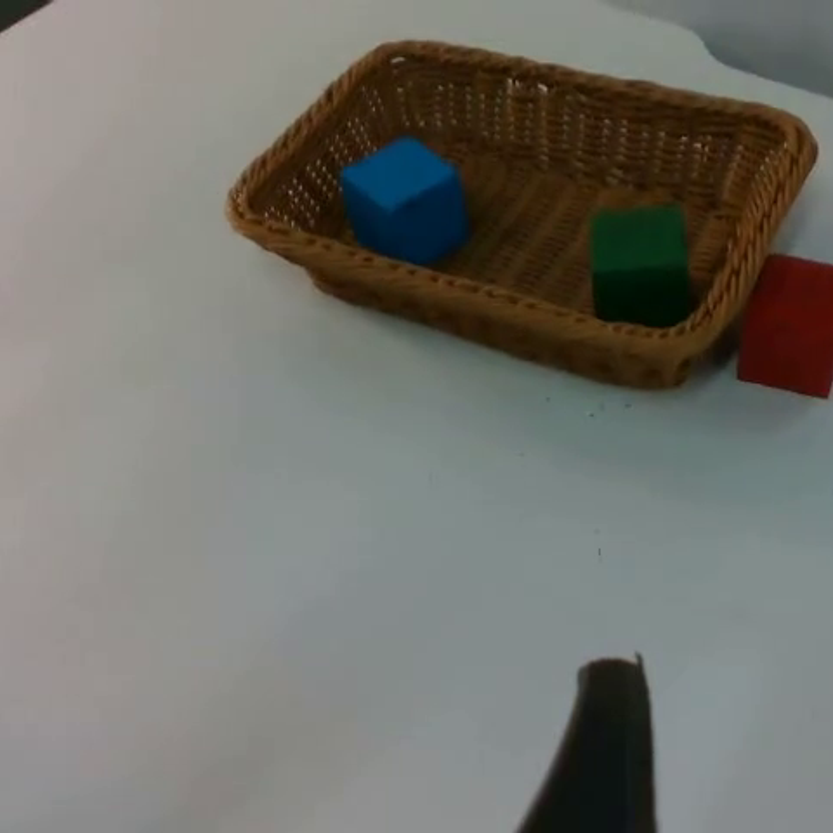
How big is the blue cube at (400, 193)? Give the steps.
Actual span ≈ 6.8 cm
Edges: (379, 150), (435, 261)
Span in pixels = sqrt((435 - 379)^2 + (261 - 150)^2) = 124 px
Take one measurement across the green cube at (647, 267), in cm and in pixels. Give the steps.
Actual span ≈ 4.6 cm
Edges: (592, 273), (685, 264)
Span in pixels = sqrt((685 - 592)^2 + (273 - 264)^2) = 93 px
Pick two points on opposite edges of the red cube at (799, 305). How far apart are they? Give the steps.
Actual span ≈ 6.6 cm
Edges: (782, 387), (810, 260)
Span in pixels = sqrt((810 - 782)^2 + (387 - 260)^2) = 130 px
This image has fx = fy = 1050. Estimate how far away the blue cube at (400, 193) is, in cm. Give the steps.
Depth = focal length * actual span / span in pixels = 1050 * 6.8 / 124 = 57.6 cm
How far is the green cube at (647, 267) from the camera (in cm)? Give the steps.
Depth = focal length * actual span / span in pixels = 1050 * 4.6 / 93 = 51.9 cm
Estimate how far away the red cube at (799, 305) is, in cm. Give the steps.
Depth = focal length * actual span / span in pixels = 1050 * 6.6 / 130 = 53.3 cm
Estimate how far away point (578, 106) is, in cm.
63.6
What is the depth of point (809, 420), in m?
0.542
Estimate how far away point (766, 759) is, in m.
0.436
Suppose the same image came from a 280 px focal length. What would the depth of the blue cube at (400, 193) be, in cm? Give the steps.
Depth = focal length * actual span / span in pixels = 280 * 6.8 / 124 = 15.4 cm
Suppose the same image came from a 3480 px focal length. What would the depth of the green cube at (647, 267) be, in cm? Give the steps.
Depth = focal length * actual span / span in pixels = 3480 * 4.6 / 93 = 172.1 cm
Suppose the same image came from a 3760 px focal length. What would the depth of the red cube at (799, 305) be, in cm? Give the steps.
Depth = focal length * actual span / span in pixels = 3760 * 6.6 / 130 = 190.9 cm
